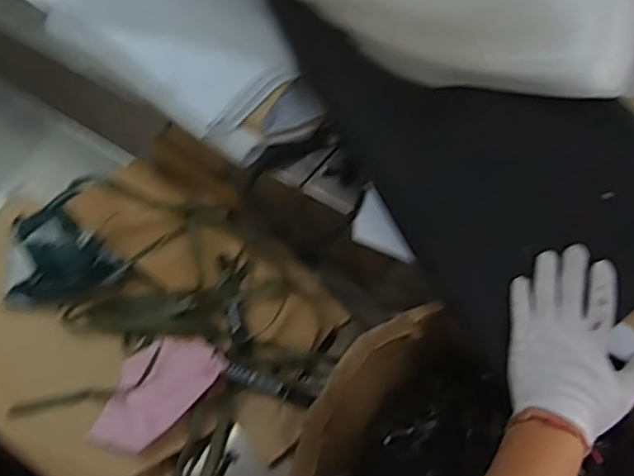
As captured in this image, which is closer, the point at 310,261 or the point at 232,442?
the point at 232,442

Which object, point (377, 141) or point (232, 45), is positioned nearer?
point (377, 141)

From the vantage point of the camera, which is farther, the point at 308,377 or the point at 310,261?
the point at 310,261

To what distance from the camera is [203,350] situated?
0.638m

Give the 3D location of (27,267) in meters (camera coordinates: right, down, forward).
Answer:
(-0.313, 0.032, 0.703)

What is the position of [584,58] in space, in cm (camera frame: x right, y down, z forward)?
(23.8, -16.0, 52.8)

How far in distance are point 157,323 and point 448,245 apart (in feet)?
1.060

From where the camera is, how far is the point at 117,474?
59.4 centimetres

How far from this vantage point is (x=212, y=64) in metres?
0.658

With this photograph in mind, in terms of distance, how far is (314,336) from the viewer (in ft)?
2.186

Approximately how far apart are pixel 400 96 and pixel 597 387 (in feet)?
1.121

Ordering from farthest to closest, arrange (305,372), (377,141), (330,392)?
(305,372) → (377,141) → (330,392)

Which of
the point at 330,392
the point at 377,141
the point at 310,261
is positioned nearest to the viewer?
the point at 330,392

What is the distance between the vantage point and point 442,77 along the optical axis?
0.614 meters

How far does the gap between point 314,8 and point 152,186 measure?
0.914 ft

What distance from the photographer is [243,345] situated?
67.4cm

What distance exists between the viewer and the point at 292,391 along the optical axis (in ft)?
2.078

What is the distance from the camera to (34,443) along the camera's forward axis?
61.7 centimetres

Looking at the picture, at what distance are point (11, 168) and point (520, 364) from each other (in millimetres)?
1260

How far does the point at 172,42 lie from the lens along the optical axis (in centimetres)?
66.0

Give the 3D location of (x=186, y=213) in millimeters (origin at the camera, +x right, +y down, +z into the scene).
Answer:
(-152, -28, 739)

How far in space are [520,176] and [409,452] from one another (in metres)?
0.286

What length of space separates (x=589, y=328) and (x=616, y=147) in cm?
16.4
